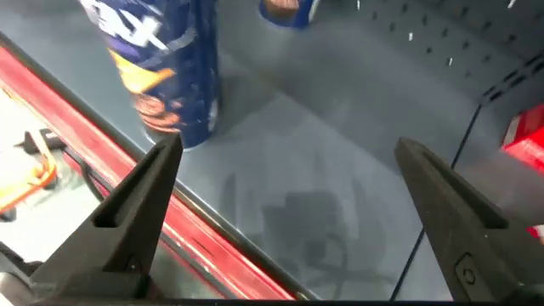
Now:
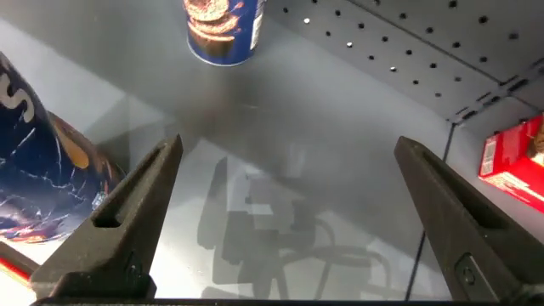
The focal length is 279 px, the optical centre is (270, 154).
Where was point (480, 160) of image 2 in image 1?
[504, 134]
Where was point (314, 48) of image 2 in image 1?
[362, 30]
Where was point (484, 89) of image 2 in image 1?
[512, 68]
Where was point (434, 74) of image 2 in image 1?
[466, 53]
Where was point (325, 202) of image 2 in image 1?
[359, 147]
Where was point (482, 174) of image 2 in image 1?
[503, 147]
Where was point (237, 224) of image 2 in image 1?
[286, 148]
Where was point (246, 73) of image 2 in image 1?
[303, 41]
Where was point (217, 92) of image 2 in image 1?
[278, 51]
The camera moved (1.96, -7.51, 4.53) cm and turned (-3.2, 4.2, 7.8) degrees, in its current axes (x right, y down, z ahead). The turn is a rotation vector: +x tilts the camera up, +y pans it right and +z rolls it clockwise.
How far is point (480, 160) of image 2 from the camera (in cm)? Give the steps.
In image 1: (504, 134)
Lens distortion: small
With the camera's turn undone = (504, 134) rotated by (3.2, -4.2, -7.8) degrees = (467, 91)
Disparity in y = 91 − 160 = -69 px
Pixels from centre = 91 − 154 = -63 px
Depth = (focal length × move down − pixels from centre × move ahead) ÷ disparity = (279 × (-7.51) − (-63) × 4.53) ÷ (-69) = (-2095.29 − (-285.39)) ÷ (-69) = -1809.9 ÷ (-69) = 26.2 cm
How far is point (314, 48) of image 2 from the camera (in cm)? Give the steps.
In image 1: (362, 30)
Lens distortion: small
With the camera's turn undone = (362, 30) rotated by (3.2, -4.2, -7.8) degrees = (323, 3)
Disparity in y = 3 − 48 = -45 px
Pixels from centre = 3 − 154 = -151 px
Depth = (focal length × move down − pixels from centre × move ahead) ÷ disparity = (279 × (-7.51) − (-151) × 4.53) ÷ (-45) = (-2095.29 − (-684.03)) ÷ (-45) = -1411.26 ÷ (-45) = 31.4 cm
